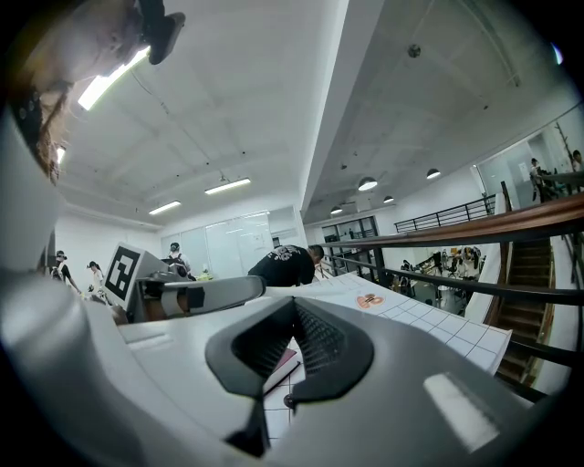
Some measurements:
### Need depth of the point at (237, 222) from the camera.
419.8 cm

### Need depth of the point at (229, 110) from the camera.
198.1 cm

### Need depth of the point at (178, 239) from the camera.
400.0 cm

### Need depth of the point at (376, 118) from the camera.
232.5 cm

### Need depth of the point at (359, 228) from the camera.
578.1 cm

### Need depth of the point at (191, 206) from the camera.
413.2 cm

